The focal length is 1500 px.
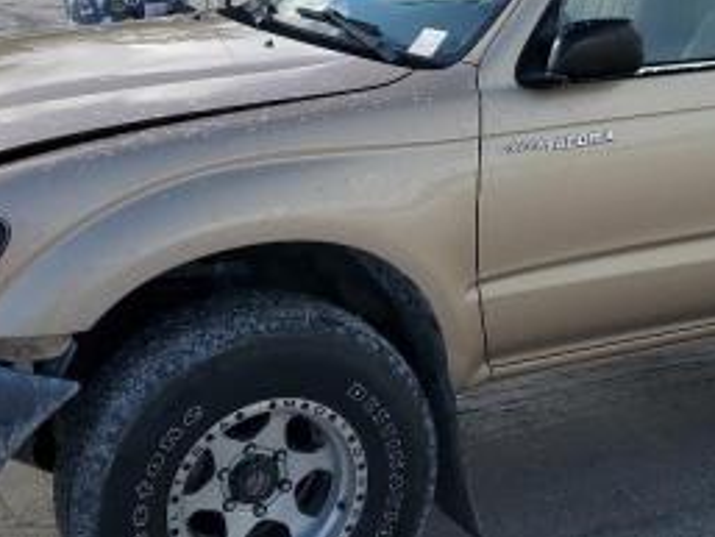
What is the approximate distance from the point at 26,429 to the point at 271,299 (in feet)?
2.07

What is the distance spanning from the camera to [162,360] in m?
3.40

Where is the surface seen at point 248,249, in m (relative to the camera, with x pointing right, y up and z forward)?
(-0.25, 0.05, 3.57)

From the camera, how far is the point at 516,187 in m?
3.73

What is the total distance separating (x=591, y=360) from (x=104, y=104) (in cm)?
146

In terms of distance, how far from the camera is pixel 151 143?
11.3 ft

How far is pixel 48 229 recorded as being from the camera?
10.8 feet

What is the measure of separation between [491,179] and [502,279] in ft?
0.90

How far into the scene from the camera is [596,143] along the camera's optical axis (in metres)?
3.80

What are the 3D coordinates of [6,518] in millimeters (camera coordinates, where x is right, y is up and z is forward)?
(-962, -693, 4381)

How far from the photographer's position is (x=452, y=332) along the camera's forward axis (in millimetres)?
3777

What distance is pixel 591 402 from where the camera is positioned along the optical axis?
514 centimetres

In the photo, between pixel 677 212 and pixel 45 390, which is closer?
pixel 45 390

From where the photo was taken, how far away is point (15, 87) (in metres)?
3.88

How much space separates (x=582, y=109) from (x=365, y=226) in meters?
0.67

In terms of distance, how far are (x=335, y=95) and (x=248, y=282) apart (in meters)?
0.51

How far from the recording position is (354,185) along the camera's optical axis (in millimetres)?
3550

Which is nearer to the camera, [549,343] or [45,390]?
[45,390]

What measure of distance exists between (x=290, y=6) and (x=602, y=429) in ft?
5.56

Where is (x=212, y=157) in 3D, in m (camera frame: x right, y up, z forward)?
(-0.32, 0.25, 3.44)
